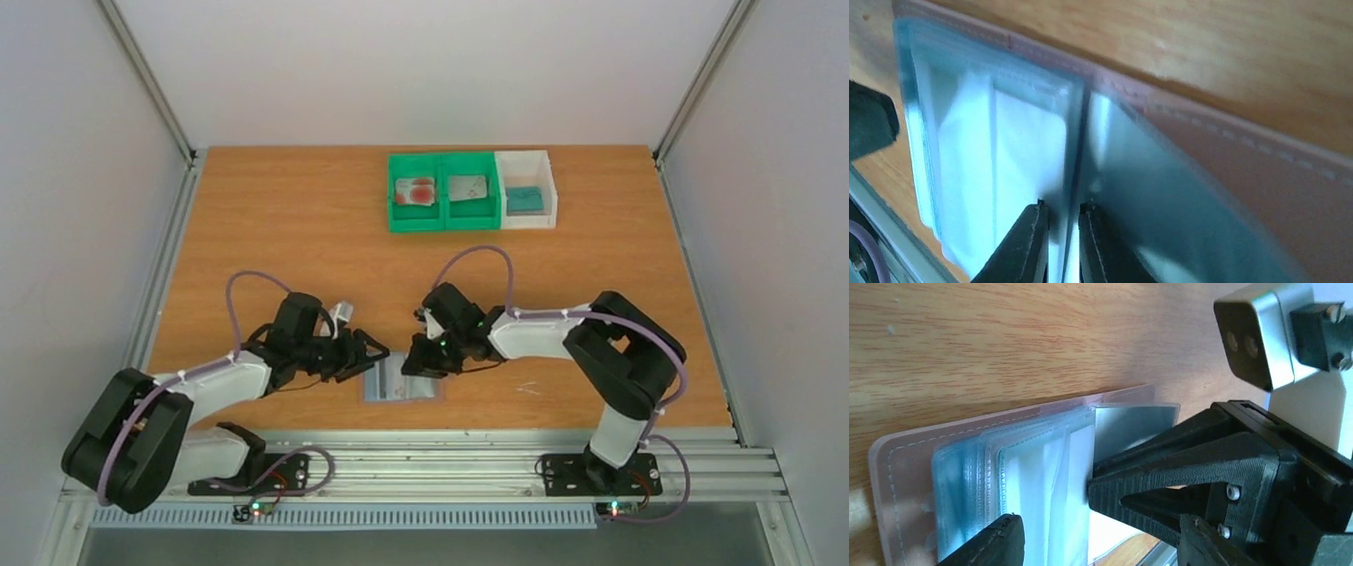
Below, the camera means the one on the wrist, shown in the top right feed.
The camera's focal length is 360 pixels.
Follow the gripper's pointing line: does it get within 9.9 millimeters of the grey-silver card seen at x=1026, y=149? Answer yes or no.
no

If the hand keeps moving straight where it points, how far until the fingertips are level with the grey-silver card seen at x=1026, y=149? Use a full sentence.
Ignoring sideways offset, the grey-silver card seen at x=1026, y=149 is ahead of the fingertips along the gripper's pointing direction by 8 millimeters.

